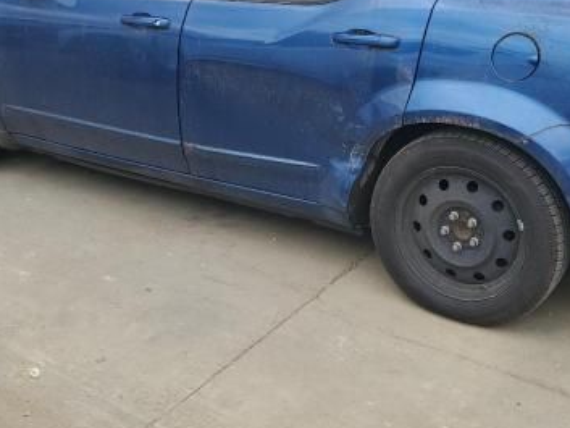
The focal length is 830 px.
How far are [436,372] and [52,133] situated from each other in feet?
7.52

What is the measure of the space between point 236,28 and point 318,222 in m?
0.87

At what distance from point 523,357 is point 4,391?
5.81 feet

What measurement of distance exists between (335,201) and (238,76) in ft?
2.11

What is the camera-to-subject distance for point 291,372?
114 inches

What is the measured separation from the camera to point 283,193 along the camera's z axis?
348 cm

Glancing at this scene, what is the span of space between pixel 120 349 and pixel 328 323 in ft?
2.51

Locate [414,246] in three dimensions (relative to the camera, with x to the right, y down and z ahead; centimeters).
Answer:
(50, 12, 318)

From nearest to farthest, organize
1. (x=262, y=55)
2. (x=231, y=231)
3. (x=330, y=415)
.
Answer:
(x=330, y=415), (x=262, y=55), (x=231, y=231)

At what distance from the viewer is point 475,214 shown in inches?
117

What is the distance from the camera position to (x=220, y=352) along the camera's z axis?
3.02m

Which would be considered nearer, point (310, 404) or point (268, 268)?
point (310, 404)

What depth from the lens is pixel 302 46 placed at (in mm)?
3180

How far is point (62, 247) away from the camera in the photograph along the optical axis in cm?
383

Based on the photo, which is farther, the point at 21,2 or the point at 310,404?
the point at 21,2

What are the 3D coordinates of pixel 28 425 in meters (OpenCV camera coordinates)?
(-0.79, 0.65, 2.69)

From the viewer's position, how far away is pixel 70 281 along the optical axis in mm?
3525

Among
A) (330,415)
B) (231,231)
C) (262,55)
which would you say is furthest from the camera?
(231,231)

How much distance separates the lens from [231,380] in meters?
2.87

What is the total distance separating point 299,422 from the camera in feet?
8.74

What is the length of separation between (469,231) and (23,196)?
2433mm

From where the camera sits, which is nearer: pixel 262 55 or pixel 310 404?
pixel 310 404

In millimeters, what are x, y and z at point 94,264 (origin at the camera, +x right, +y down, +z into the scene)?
(-814, 211, 3675)
